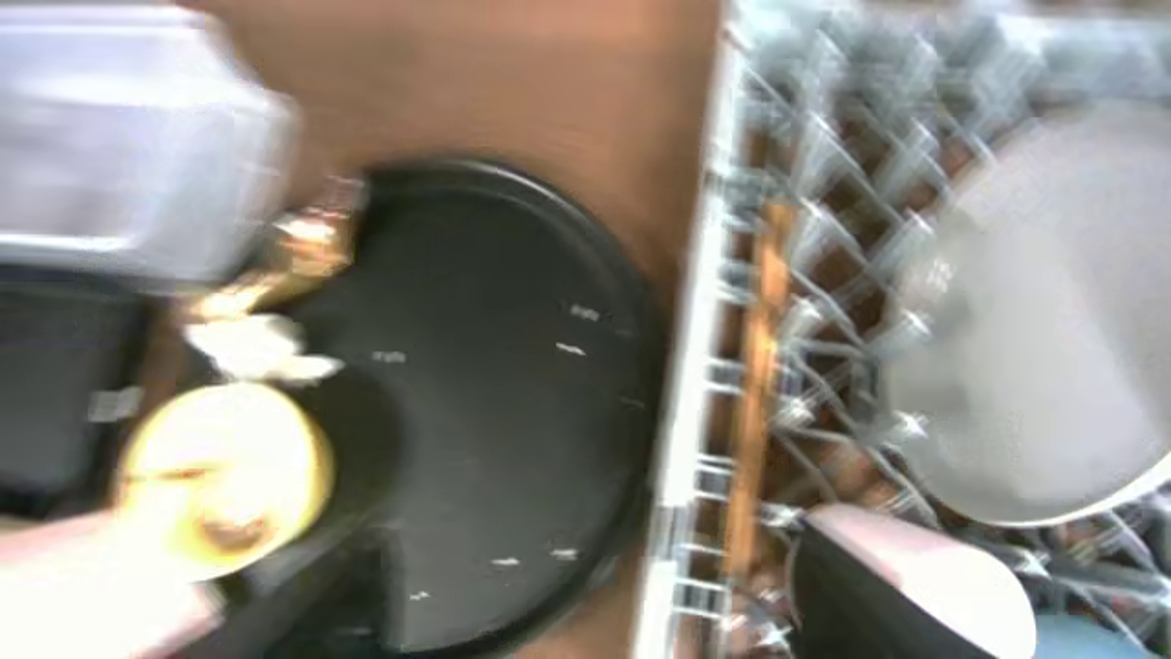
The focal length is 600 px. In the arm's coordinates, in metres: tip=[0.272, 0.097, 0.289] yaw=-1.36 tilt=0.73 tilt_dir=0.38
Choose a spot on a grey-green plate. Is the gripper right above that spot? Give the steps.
Grey-green plate: pixel (1043, 330)
Where the gripper would land: (651, 515)
Error right in the picture ~ 0.196 m
Error up in the picture ~ 0.087 m
Picture right, in the arm's axes = (cos(yaw), sin(yaw)) = (cos(-1.36), sin(-1.36)) = (0.209, -0.978)
Picture up, in the arm's axes = (-sin(yaw), cos(yaw)) = (0.978, 0.209)
Move = error right * picture right + error up * picture up = 0.196 * (0.209, -0.978) + 0.087 * (0.978, 0.209) = (0.126, -0.174) m
Goal = tip + move = (0.272, 0.097) + (0.126, -0.174) = (0.398, -0.077) m
Length of the move = sqrt(0.126**2 + (-0.174)**2) = 0.215 m
Lined up (within 0.02 m)? 0.215 >= 0.02, so no
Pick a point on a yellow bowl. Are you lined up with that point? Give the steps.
Yellow bowl: pixel (229, 480)
Where the gripper would land: (651, 515)
Error right in the picture ~ -0.289 m
Error up in the picture ~ 0.021 m
Picture right, in the arm's axes = (cos(yaw), sin(yaw)) = (cos(-1.36), sin(-1.36)) = (0.209, -0.978)
Picture up, in the arm's axes = (-sin(yaw), cos(yaw)) = (0.978, 0.209)
Move = error right * picture right + error up * picture up = -0.289 * (0.209, -0.978) + 0.021 * (0.978, 0.209) = (-0.040, 0.287) m
Goal = tip + move = (0.272, 0.097) + (-0.040, 0.287) = (0.232, 0.384) m
Length of the move = sqrt((-0.040)**2 + 0.287**2) = 0.290 m
Lined up (within 0.02 m)? 0.290 >= 0.02, so no
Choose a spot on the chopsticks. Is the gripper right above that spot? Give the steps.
Chopsticks: pixel (751, 392)
Where the gripper would land: (651, 515)
Error right in the picture ~ 0.065 m
Error up in the picture ~ 0.074 m
Picture right, in the arm's axes = (cos(yaw), sin(yaw)) = (cos(-1.36), sin(-1.36)) = (0.209, -0.978)
Picture up, in the arm's axes = (-sin(yaw), cos(yaw)) = (0.978, 0.209)
Move = error right * picture right + error up * picture up = 0.065 * (0.209, -0.978) + 0.074 * (0.978, 0.209) = (0.086, -0.048) m
Goal = tip + move = (0.272, 0.097) + (0.086, -0.048) = (0.358, 0.049) m
Length of the move = sqrt(0.086**2 + (-0.048)**2) = 0.098 m
Lined up (within 0.02 m)? 0.098 >= 0.02, so no
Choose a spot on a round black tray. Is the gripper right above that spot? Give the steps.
Round black tray: pixel (515, 387)
Where the gripper would land: (651, 515)
Error right in the picture ~ -0.092 m
Error up in the picture ~ 0.085 m
Picture right, in the arm's axes = (cos(yaw), sin(yaw)) = (cos(-1.36), sin(-1.36)) = (0.209, -0.978)
Picture up, in the arm's axes = (-sin(yaw), cos(yaw)) = (0.978, 0.209)
Move = error right * picture right + error up * picture up = -0.092 * (0.209, -0.978) + 0.085 * (0.978, 0.209) = (0.064, 0.108) m
Goal = tip + move = (0.272, 0.097) + (0.064, 0.108) = (0.336, 0.205) m
Length of the move = sqrt(0.064**2 + 0.108**2) = 0.126 m
Lined up (within 0.02 m)? 0.126 >= 0.02, so no
